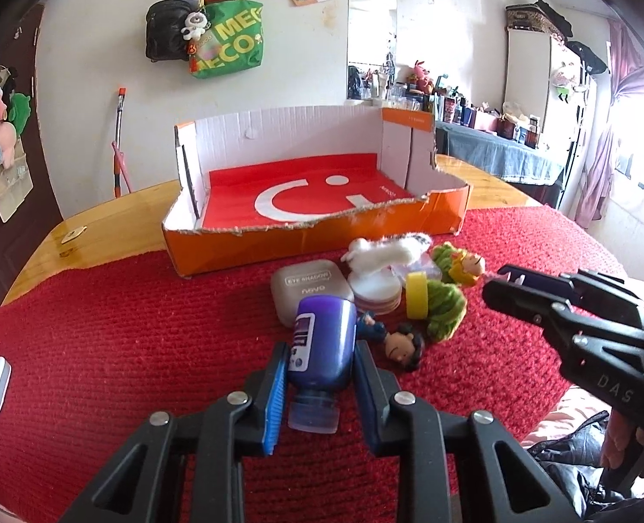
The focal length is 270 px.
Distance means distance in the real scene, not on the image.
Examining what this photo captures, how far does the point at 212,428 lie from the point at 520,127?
185.4cm

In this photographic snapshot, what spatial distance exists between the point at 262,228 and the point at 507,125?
1745mm

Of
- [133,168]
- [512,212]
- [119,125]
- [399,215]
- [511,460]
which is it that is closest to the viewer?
[511,460]

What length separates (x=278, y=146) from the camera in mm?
352

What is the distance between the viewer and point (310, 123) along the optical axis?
34.6cm

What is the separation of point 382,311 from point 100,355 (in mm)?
204

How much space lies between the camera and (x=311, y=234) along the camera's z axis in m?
0.19

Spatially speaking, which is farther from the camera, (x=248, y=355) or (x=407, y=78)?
(x=407, y=78)

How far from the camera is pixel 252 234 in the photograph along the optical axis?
0.578 ft

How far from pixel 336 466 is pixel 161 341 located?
0.13m

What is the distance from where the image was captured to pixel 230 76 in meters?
1.04

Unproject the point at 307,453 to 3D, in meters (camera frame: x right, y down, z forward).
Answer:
(-0.007, 0.087, 0.098)

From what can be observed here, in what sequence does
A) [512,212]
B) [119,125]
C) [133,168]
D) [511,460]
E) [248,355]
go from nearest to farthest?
[511,460]
[248,355]
[512,212]
[119,125]
[133,168]

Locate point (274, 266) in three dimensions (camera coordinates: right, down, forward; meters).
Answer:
(-0.038, 0.003, 0.208)

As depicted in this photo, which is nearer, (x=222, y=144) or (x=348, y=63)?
(x=222, y=144)

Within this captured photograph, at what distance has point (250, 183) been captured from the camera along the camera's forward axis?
0.36 metres

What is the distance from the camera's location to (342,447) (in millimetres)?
100

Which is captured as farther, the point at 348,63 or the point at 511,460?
the point at 348,63

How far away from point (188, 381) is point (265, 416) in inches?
3.36

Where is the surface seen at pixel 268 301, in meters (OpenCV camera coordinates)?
(-0.037, 0.027, 0.178)

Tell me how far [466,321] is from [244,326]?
5.85 inches

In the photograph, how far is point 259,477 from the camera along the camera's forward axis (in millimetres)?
86

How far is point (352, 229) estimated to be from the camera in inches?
7.91
